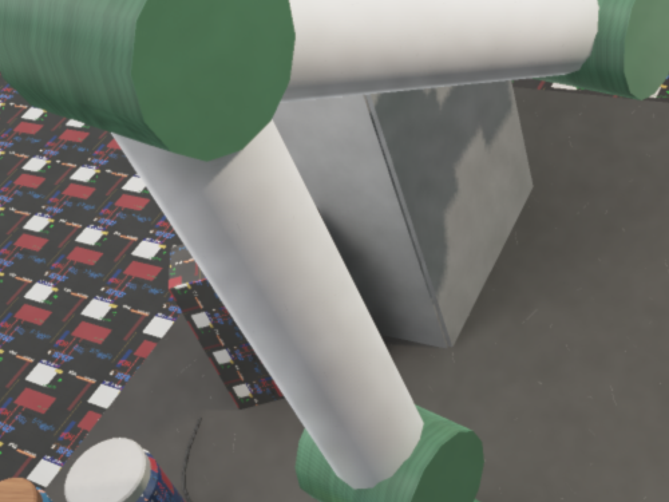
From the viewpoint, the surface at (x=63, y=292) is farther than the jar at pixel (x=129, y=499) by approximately 151.3 centimeters.
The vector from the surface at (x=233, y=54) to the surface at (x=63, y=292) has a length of 202.4 centimeters.
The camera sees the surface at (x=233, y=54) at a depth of 45.1 centimeters.
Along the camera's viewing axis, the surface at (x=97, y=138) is 281.4 centimeters out.
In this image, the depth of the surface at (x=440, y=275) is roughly 99.8 centimeters.
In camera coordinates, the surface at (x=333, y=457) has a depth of 69.3 centimeters.
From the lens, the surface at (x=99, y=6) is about 42.2 centimeters away.
